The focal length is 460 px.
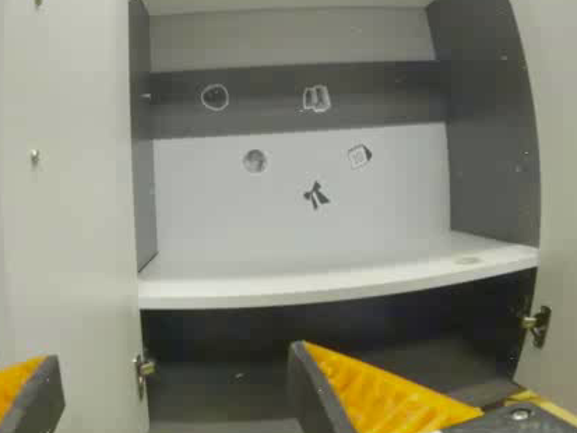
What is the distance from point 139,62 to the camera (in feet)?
1.825

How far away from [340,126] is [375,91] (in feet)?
0.305

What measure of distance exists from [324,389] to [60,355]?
0.553ft

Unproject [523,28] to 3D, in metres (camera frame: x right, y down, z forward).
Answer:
(0.319, -0.239, 0.469)

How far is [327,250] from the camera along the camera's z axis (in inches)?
28.45

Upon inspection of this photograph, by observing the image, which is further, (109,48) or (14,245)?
(109,48)

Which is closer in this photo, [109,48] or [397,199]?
[109,48]

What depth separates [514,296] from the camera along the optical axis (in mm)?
547

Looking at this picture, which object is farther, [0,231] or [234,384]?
[234,384]

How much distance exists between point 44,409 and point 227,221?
0.575 m

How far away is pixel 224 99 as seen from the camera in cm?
67.1

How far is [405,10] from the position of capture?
711 millimetres

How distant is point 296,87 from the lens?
689 millimetres

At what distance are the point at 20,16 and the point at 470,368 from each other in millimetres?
669

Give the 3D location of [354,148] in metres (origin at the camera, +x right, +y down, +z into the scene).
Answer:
(0.109, -0.119, 0.714)

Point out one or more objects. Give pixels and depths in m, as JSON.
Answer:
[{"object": "open cabinet", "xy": [301, 43], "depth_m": 0.686}]

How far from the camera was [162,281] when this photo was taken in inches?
19.63

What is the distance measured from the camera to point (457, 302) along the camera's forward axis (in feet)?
2.277
